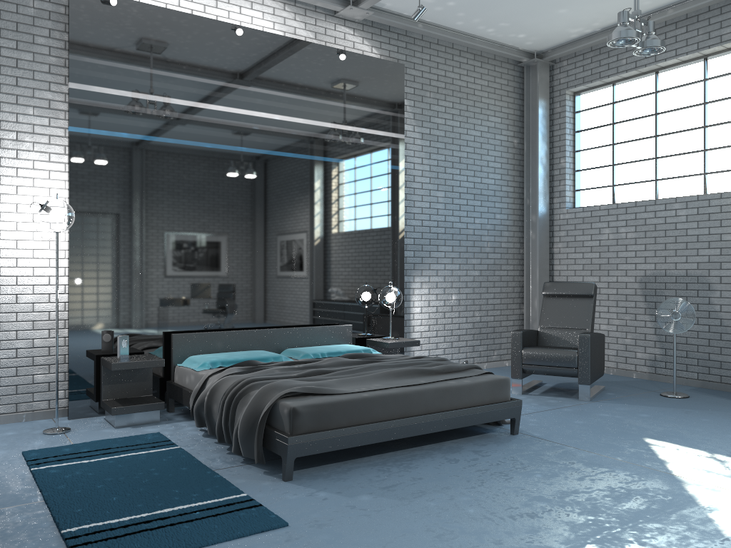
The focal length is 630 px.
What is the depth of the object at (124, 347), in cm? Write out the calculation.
Edge pixels: (123, 335), (123, 361)
Actual span ~ 21.0 cm
Span in the image = 361 - 335 = 26 px
Distance = focal length * actual span / span in the image = 630 * 21.0 / 26 = 508.8 cm
